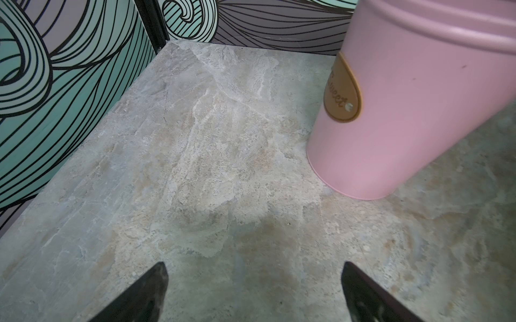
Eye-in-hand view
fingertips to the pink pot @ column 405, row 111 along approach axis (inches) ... 1.7
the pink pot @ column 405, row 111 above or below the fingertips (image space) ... above
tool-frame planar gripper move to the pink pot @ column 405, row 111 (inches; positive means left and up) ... (-3.4, 2.6)
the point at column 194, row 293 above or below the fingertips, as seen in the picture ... below
